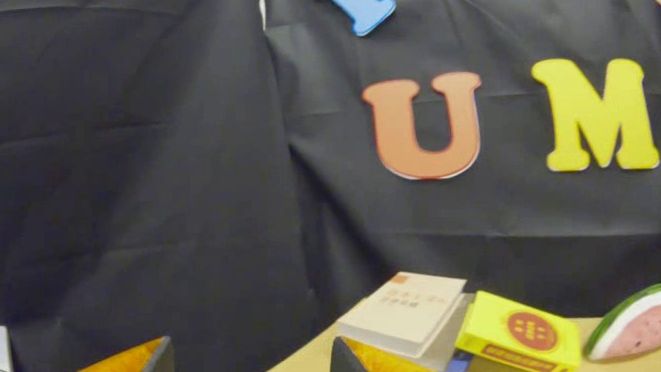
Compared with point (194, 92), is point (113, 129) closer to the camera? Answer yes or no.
yes
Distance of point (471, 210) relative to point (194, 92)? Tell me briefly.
Approximately 0.810 metres.
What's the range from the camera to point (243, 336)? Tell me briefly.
Roughly 0.843 metres.
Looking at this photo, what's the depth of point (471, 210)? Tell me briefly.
Roughly 0.784 metres.
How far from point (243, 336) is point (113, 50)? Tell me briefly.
Around 0.996 metres, point to point.
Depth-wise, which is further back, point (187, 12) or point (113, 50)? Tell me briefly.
I'd go with point (187, 12).
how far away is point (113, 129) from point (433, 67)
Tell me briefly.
That's roughly 0.842 metres.
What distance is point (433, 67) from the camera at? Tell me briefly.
Estimated at 0.797 metres.
